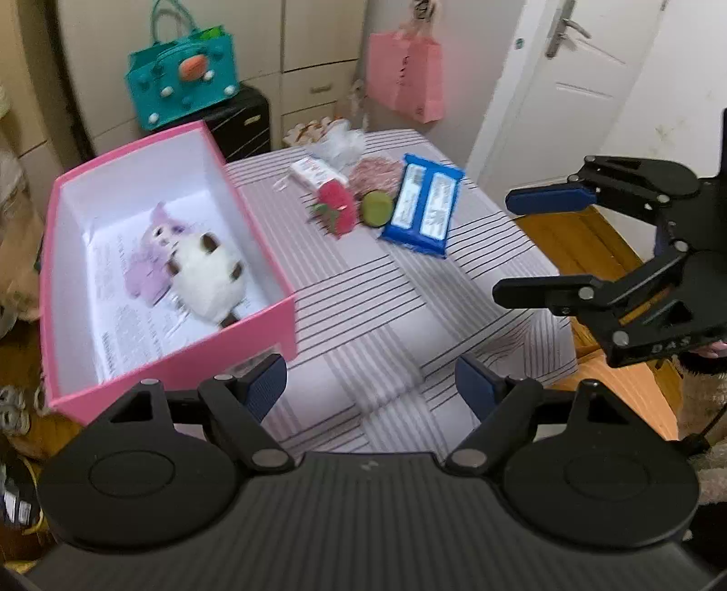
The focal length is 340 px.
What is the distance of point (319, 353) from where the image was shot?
321 millimetres

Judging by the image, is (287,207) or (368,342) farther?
(287,207)

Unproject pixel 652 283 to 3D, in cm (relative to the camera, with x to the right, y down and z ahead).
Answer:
(12.6, 0.2, 11.0)

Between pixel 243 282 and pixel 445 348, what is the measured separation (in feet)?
0.70

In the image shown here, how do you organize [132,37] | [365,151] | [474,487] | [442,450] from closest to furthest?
[474,487], [442,450], [365,151], [132,37]

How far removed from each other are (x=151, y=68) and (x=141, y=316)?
2.243 feet

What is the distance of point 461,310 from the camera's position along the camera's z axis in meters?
0.37

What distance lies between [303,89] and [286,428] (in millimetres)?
1252

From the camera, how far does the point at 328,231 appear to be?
413 mm

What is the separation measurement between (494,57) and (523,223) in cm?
93.1

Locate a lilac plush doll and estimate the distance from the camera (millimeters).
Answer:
[152,254], 311 millimeters

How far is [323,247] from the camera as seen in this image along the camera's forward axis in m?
0.40

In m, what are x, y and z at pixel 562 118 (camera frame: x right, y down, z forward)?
(0.737, -0.606, 1.016)

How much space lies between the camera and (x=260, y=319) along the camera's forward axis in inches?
8.60

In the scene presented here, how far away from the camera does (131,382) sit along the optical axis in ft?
0.58

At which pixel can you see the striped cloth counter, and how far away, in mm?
(410, 319), 357 mm

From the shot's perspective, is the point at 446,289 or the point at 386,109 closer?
the point at 446,289

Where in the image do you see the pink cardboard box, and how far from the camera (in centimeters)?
(182,364), 20.0 centimeters

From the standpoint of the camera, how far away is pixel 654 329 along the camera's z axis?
0.319 feet

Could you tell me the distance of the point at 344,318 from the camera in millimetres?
347
